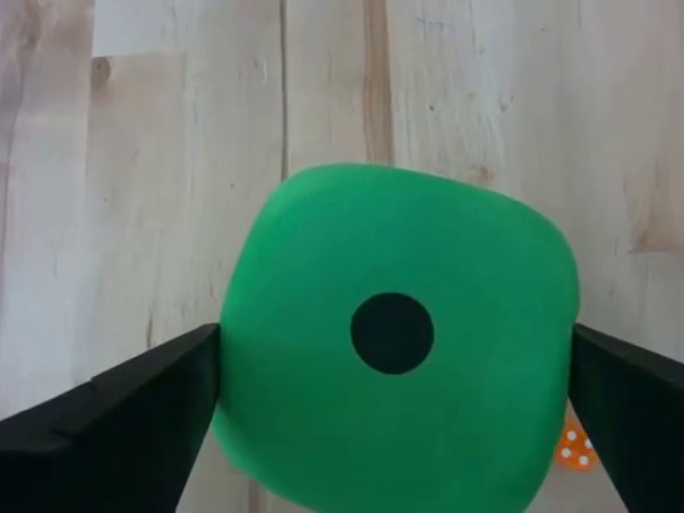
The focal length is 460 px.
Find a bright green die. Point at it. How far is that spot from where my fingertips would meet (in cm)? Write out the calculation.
Where the fingertips would meet: pixel (394, 341), depth ≈ 11.0 cm
Bright green die: pixel (402, 299), depth ≈ 9.6 cm
Ahead = object depth - fingertip depth = 9.6 - 11.0 = -1.4 cm
Right of the fingertips ≈ 0.0 cm
Down from the fingertips ≈ -1.1 cm
Straight-line distance = √(ahead² + right² + down²) = √((-1.4)² + 0.0² + (-1.1)²) = 1.8 cm
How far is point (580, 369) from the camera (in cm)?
9.7
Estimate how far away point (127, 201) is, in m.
0.189
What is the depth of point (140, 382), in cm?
7.3
